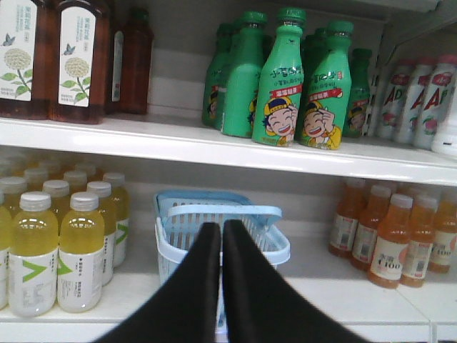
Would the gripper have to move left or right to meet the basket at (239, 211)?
right
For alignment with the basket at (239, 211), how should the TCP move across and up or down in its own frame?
right 3.4 cm; down 18.7 cm
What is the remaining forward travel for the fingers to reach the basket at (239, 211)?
about 34.1 cm
